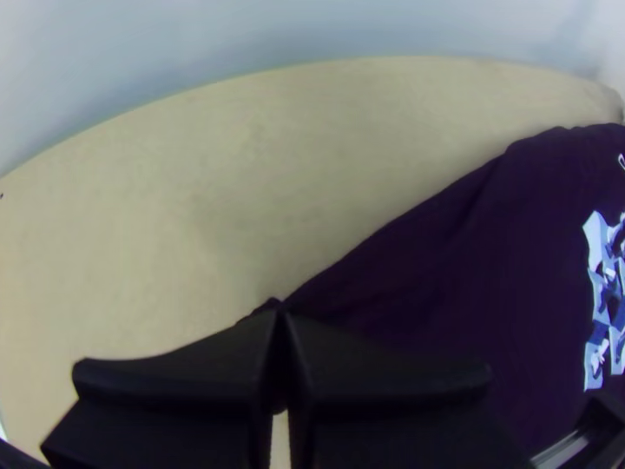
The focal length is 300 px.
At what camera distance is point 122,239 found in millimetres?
186

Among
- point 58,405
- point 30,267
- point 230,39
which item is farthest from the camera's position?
point 230,39

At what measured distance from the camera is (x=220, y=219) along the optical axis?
0.20 metres

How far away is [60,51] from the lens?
146mm

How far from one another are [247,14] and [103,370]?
0.905ft

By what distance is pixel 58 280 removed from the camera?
17.1cm

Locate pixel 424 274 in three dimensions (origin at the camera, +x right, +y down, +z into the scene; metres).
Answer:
(0.074, 0.026, 0.186)

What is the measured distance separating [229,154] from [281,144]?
0.04m

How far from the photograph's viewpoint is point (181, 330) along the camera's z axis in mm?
171

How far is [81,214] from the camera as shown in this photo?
0.621 feet

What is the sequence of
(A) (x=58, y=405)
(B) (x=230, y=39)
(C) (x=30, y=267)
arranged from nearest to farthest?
(A) (x=58, y=405), (C) (x=30, y=267), (B) (x=230, y=39)

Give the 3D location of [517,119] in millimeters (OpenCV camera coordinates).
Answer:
(228, -125, 254)

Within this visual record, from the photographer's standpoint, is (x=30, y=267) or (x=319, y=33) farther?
(x=319, y=33)

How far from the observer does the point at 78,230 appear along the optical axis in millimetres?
185

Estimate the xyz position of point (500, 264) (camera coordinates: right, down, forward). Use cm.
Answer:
(15.0, 2.3, 20.4)

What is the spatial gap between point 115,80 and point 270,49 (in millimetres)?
153

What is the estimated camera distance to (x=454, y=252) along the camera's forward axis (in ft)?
0.64

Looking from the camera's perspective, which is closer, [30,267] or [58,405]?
[58,405]

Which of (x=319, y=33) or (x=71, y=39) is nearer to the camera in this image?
(x=71, y=39)

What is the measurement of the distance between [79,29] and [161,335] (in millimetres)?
250

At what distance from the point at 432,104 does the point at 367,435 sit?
274 millimetres

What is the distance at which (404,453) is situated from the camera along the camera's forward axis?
3.5cm

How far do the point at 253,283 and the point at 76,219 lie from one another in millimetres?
158
